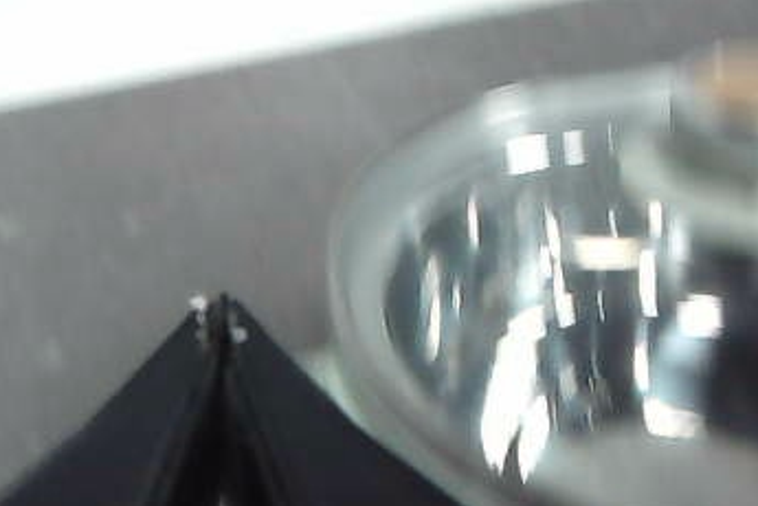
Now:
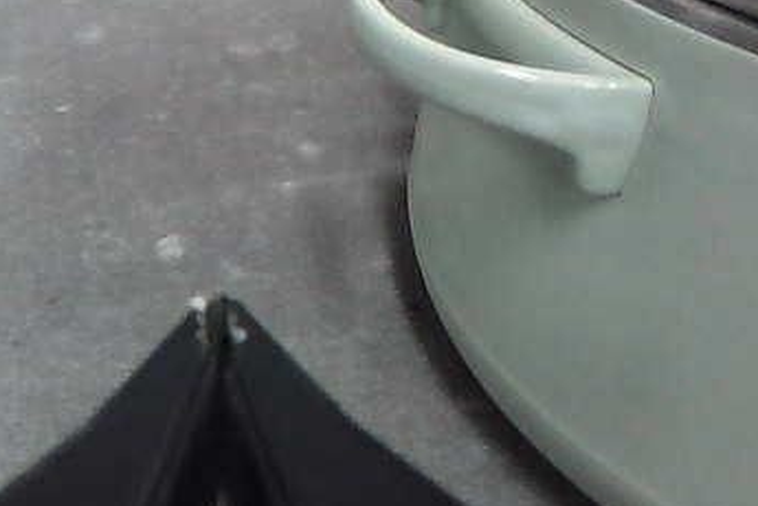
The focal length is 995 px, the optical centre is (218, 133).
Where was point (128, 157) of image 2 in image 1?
hidden
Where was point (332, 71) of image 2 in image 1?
hidden
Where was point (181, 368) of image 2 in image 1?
on the gripper
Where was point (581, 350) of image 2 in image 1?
out of view
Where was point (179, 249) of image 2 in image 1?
out of view
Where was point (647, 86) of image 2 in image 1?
out of view
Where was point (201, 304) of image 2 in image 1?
on the gripper
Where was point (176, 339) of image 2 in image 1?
on the gripper
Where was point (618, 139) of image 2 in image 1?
out of view
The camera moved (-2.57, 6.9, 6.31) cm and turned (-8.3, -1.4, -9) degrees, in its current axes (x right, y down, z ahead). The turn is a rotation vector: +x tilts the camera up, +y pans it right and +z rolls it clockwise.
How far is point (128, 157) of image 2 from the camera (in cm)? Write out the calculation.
Same point in image 1: hidden, so can't triangulate
Depth by eye ≈ 36.6 cm
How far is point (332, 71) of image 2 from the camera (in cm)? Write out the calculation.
Same point in image 1: hidden, so can't triangulate
Depth by eye ≈ 41.8 cm
